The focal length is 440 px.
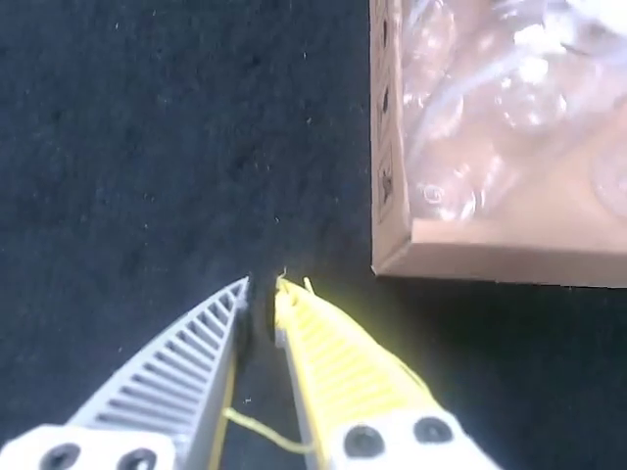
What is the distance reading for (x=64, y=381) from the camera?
0.168m

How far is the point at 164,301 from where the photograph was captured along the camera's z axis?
0.592 ft

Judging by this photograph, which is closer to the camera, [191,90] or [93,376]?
[93,376]

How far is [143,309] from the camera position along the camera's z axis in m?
0.179

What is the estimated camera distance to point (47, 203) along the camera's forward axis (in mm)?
195

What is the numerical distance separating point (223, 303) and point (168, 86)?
0.137 m

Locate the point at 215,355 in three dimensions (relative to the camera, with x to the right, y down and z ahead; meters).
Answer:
(-0.020, 0.029, 0.104)

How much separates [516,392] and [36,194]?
0.214 metres

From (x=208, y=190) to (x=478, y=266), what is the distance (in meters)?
0.117

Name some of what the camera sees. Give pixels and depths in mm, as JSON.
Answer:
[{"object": "box", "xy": [451, 262], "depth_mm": 161}]

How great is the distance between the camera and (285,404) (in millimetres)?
164

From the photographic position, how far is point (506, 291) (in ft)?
0.609

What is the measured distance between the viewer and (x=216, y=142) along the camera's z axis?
0.684 ft

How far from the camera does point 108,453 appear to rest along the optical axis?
71mm

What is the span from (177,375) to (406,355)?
10.5 cm

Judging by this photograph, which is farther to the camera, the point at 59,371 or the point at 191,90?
the point at 191,90

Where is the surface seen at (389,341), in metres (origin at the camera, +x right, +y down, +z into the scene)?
(0.034, 0.044, 0.177)
